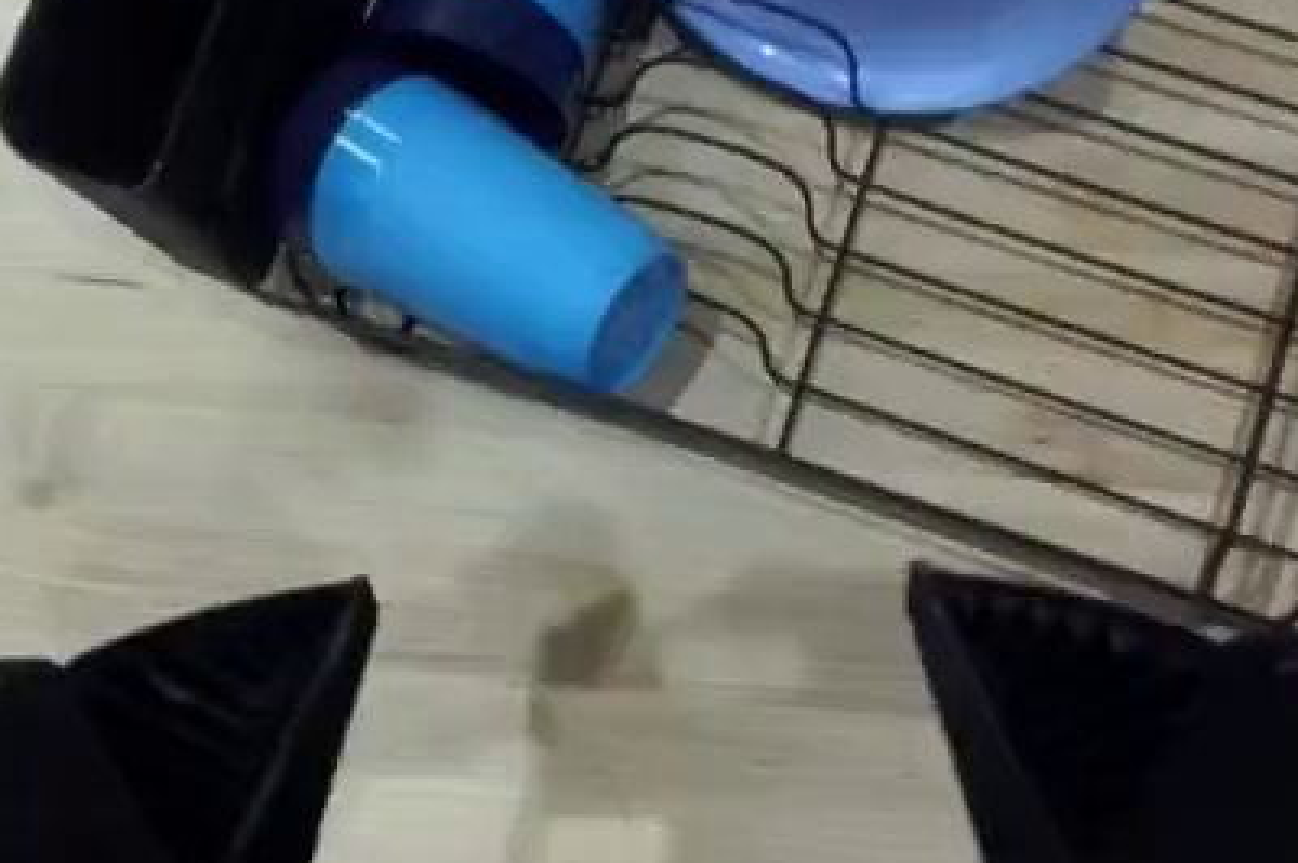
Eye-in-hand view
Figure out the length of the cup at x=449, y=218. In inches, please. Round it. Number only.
5

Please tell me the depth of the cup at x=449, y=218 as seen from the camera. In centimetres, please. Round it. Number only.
36

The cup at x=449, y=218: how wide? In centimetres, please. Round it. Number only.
6

